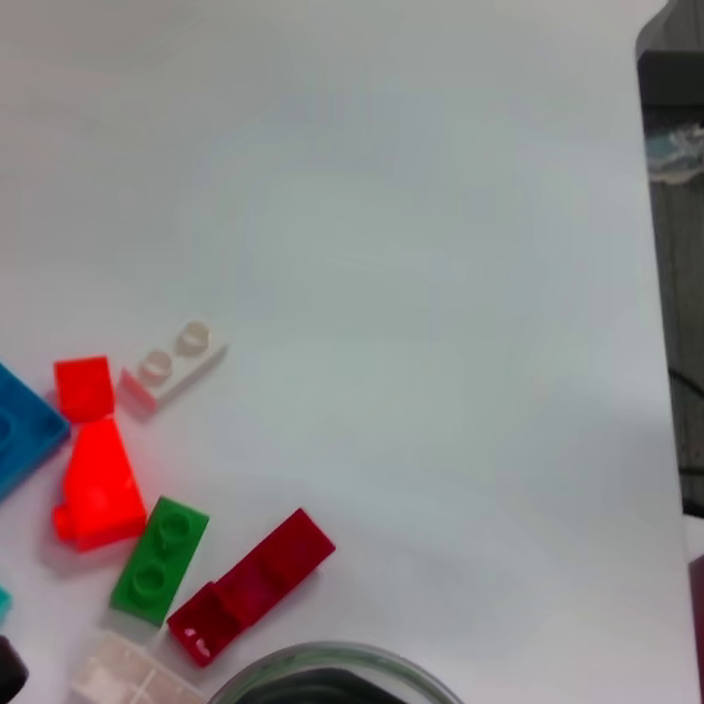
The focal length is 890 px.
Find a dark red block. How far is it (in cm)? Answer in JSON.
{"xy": [251, 585], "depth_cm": 24.3}
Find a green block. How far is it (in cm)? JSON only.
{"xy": [157, 555], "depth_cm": 24.2}
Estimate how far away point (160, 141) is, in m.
0.325
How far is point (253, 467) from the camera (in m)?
0.269
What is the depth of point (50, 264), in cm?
29.0
